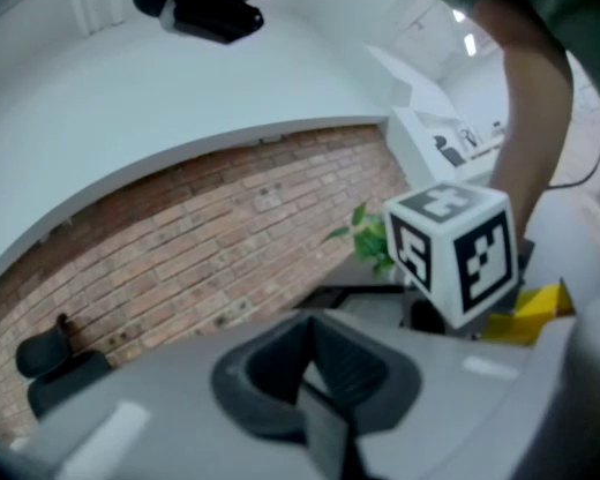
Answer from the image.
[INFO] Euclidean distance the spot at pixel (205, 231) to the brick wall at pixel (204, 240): 3.1 cm.
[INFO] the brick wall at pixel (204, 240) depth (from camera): 53.5 cm.
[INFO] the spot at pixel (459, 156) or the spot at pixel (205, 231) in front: The spot at pixel (205, 231).
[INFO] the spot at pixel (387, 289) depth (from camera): 27.8 cm.
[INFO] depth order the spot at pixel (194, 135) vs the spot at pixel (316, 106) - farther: The spot at pixel (316, 106).
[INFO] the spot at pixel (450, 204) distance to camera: 8.1 cm.
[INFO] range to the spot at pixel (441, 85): 269.8 cm.
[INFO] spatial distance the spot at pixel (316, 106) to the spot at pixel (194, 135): 53.4 cm.
